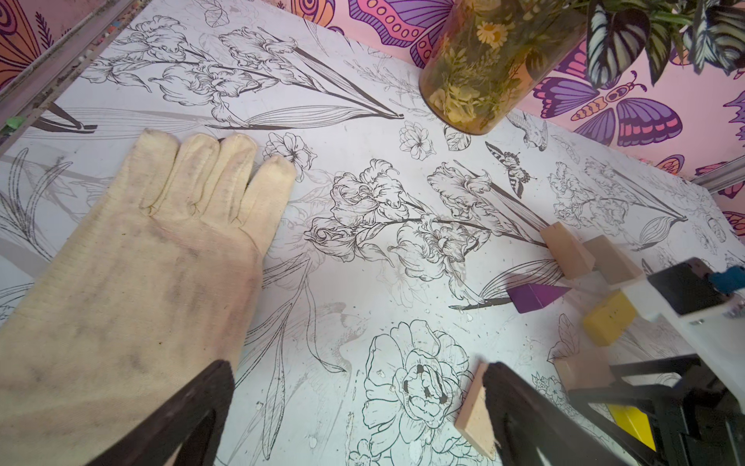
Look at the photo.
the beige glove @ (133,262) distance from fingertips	19.2 cm
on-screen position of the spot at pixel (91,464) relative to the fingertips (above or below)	below
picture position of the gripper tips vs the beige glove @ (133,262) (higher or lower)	lower
